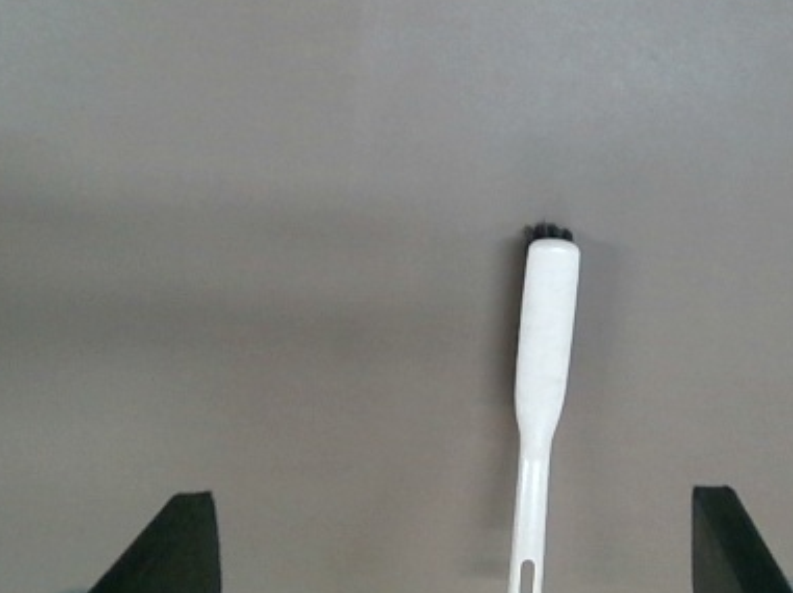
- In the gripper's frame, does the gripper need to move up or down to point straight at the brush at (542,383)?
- It's down.
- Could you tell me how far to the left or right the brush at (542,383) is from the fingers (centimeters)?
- Something like 3.9 cm to the right.
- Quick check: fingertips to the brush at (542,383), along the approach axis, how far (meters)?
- 0.420 m from the fingertips.
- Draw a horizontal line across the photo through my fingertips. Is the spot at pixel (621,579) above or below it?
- The spot at pixel (621,579) appears below the fingertips in the photo.
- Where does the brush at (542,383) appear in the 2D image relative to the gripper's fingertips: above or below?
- The brush at (542,383) appears above the gripper's fingertips in the 2D image.
